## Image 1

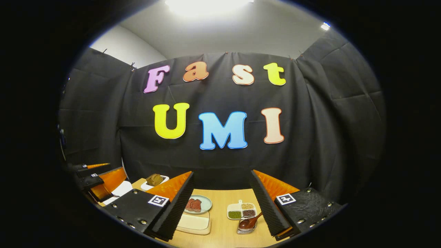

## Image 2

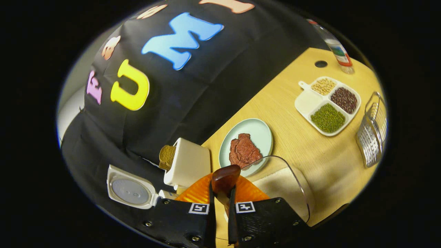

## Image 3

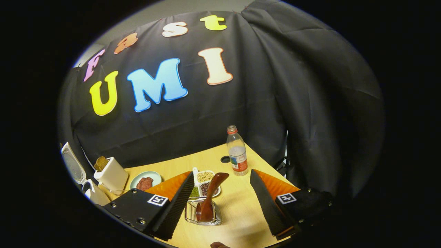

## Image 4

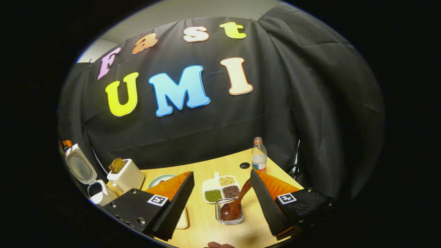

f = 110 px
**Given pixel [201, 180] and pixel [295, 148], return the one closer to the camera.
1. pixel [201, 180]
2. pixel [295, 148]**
1

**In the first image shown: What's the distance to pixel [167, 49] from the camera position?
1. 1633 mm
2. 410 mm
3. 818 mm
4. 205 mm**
1

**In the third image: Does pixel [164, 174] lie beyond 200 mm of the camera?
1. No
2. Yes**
2

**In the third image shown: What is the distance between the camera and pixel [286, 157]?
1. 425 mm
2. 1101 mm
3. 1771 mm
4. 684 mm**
4

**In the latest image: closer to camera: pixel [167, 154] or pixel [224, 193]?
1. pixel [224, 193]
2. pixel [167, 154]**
1

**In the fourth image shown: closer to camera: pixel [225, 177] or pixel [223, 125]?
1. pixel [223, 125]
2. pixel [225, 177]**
2

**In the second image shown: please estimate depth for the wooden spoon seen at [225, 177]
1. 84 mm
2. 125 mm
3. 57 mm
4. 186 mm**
1

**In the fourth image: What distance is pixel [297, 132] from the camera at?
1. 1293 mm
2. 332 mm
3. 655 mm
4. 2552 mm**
3

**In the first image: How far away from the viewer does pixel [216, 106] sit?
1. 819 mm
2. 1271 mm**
1

